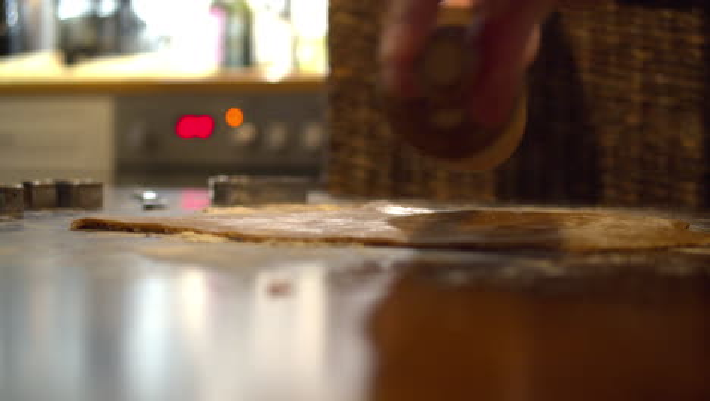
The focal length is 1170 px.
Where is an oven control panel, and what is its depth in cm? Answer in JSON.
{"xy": [219, 135], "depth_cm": 266.8}
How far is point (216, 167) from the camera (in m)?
2.71
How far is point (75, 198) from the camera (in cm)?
165.8
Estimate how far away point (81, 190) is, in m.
1.66
